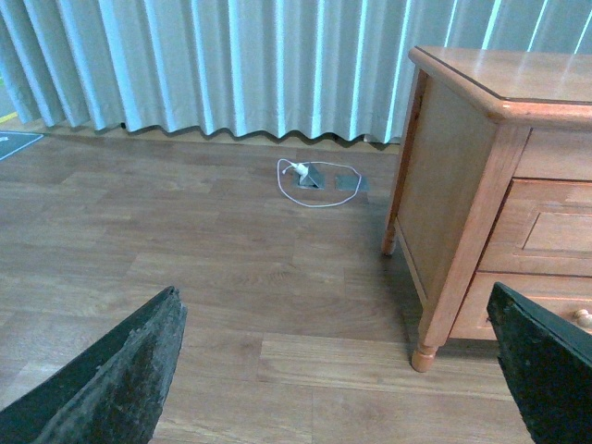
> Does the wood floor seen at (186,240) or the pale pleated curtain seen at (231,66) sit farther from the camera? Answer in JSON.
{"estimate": "pale pleated curtain"}
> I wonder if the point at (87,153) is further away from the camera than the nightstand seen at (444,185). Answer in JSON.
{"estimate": true}
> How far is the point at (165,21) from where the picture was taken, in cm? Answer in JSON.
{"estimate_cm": 136}
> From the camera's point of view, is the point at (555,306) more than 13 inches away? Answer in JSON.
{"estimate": true}
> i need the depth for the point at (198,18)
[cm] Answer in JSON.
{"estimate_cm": 134}
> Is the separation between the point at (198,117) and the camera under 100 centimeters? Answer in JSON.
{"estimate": false}
